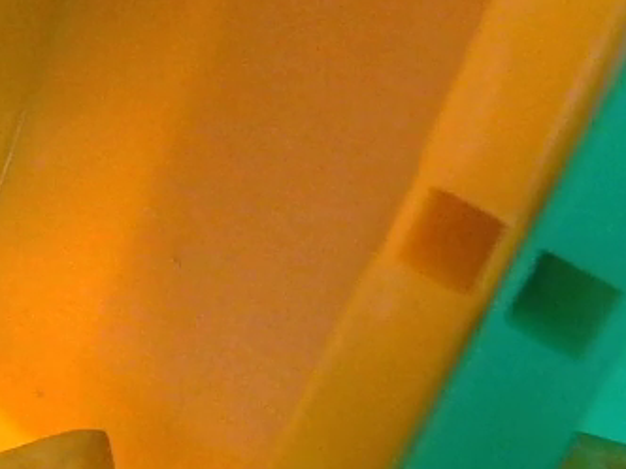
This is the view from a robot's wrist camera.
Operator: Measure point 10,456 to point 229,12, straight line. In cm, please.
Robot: Approx. 9.6 centimeters.
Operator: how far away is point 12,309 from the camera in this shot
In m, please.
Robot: Approx. 0.182 meters.
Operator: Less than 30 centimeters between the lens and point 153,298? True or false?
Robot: True.
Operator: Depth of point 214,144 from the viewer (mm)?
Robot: Approx. 154 millimeters.
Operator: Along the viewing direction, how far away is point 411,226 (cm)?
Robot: Approx. 6.2 centimeters.
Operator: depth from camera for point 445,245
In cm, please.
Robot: Approx. 6.1 centimeters.
